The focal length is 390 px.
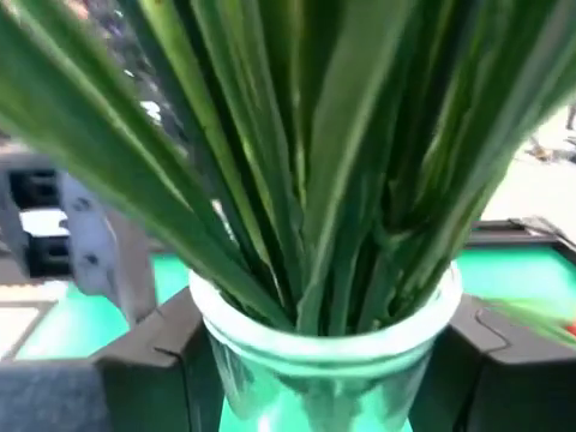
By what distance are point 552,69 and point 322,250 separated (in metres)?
0.038

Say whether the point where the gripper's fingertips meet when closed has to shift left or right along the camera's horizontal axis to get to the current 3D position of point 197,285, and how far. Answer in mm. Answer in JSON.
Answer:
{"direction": "left", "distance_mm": 20}

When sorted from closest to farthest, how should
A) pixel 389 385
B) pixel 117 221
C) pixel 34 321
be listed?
pixel 389 385 → pixel 117 221 → pixel 34 321

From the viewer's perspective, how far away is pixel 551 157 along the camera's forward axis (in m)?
3.549

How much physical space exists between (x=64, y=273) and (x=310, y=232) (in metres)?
0.133

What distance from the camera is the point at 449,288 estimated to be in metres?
0.073

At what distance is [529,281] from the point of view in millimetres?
567

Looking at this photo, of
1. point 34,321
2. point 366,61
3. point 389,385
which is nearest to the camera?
point 366,61

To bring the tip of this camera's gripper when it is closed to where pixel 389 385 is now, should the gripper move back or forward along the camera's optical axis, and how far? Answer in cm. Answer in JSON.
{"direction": "back", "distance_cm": 3.7}

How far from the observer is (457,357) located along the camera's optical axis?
66 mm

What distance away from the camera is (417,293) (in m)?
0.072

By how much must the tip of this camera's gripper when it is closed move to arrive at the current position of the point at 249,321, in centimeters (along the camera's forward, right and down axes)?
(-4.1, -0.9, 0.1)

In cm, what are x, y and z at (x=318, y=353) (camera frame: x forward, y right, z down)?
(6.6, 0.5, 2.3)

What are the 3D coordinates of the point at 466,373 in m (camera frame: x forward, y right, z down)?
(0.064, 0.028, 0.025)

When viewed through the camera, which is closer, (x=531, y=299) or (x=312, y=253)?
(x=312, y=253)

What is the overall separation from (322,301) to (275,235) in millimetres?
15

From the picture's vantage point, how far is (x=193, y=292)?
73mm

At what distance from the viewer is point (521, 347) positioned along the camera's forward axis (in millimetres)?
66

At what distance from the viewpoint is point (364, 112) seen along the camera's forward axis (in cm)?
5.2

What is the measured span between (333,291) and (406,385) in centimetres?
2.4

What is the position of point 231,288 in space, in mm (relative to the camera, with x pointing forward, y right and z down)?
(68, -10, 13)

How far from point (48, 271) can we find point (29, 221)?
0.023 meters

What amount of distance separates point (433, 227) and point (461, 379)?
0.025 m

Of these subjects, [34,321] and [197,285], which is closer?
[197,285]

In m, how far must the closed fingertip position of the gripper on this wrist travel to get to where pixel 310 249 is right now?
0.047

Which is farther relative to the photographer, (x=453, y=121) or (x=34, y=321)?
(x=34, y=321)

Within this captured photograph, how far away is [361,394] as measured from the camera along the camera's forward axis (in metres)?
0.072
